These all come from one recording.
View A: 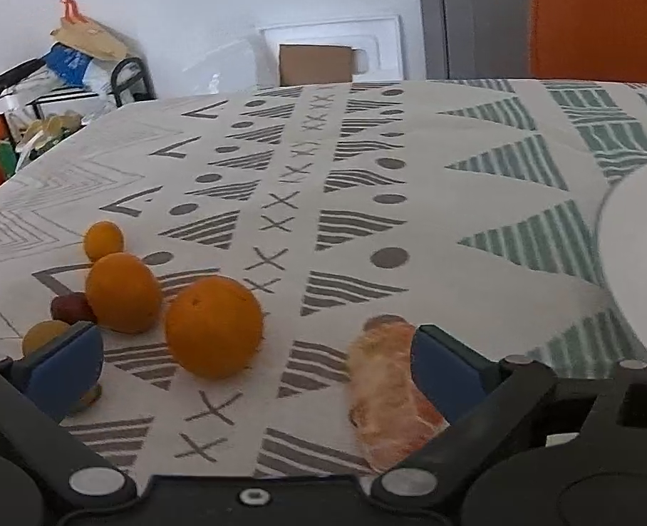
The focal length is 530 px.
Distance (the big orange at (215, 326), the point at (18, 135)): 80 in
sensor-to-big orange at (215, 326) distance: 8 in
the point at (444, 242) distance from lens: 11 in
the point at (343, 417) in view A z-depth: 8 in
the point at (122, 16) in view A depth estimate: 67 in
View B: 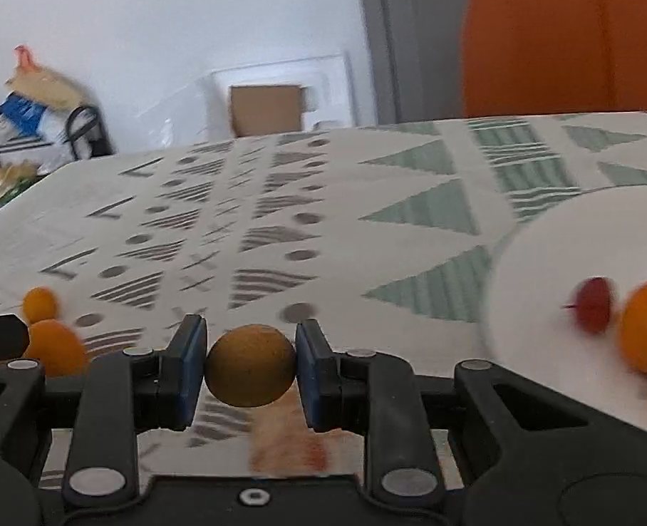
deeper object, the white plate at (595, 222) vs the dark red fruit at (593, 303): the white plate
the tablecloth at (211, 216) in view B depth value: 15 in
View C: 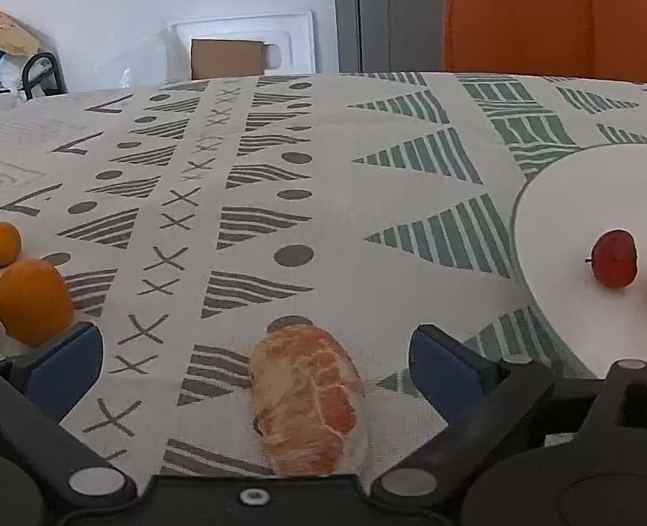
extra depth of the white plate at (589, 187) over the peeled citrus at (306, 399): 3 in
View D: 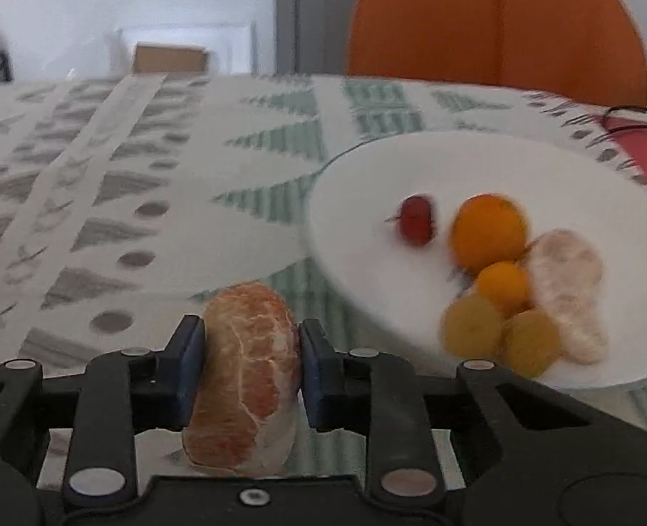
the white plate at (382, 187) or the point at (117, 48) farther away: the point at (117, 48)
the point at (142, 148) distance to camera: 14 in
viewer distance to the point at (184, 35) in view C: 62 in
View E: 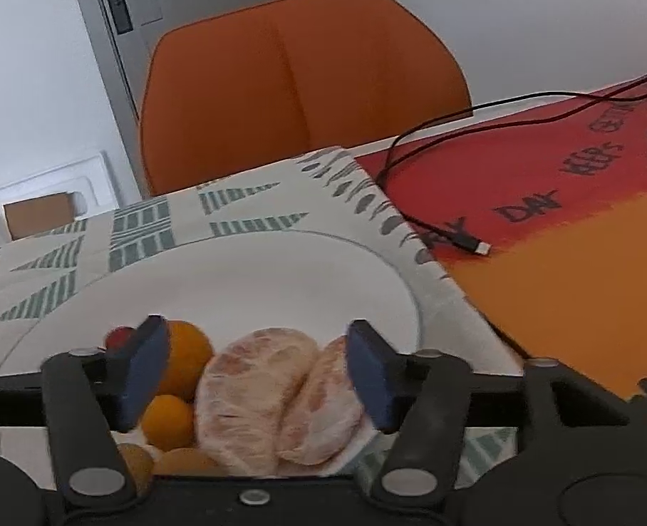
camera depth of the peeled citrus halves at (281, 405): 9 in
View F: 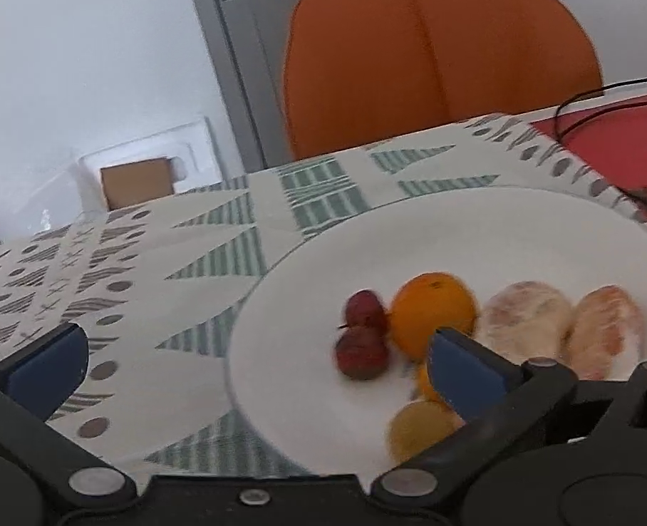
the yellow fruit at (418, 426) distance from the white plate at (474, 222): 6 in
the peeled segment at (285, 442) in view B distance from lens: 8 in
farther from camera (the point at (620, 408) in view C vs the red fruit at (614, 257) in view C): the red fruit at (614, 257) in view C
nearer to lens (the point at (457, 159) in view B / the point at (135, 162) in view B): the point at (457, 159) in view B
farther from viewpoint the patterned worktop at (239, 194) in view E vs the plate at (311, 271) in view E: the patterned worktop
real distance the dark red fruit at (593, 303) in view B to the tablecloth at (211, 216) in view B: 11 in
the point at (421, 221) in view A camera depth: 11 in
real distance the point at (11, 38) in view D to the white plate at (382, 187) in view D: 75 in
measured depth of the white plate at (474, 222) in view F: 12 in
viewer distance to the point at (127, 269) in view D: 10 in
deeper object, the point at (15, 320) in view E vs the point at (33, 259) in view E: the point at (33, 259) in view E
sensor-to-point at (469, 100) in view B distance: 25 in
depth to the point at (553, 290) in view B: 10 in
